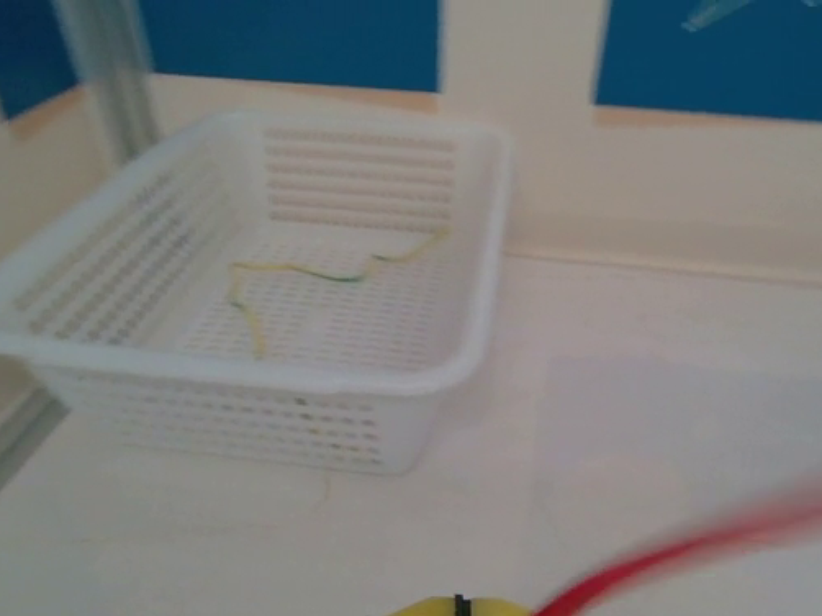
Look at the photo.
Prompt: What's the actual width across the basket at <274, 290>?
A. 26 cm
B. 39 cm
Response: A. 26 cm

